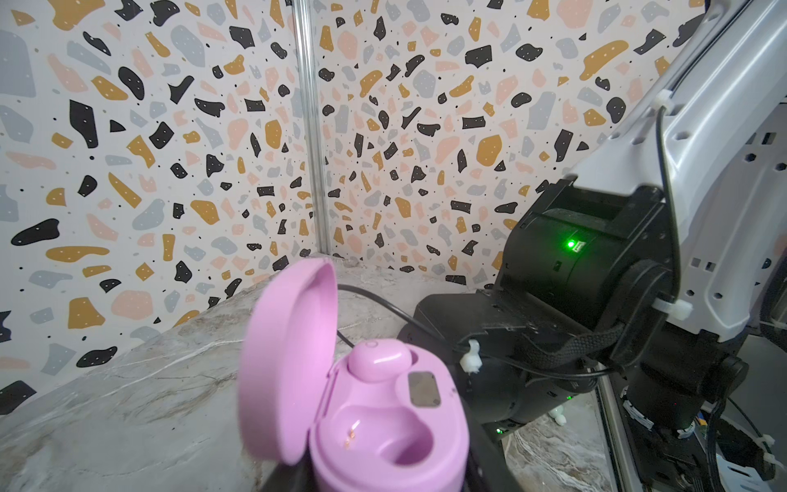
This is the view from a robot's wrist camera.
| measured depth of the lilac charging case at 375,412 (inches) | 3 |
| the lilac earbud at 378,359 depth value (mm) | 87 |
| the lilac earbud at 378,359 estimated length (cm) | 2 |
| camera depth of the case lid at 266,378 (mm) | 53 |
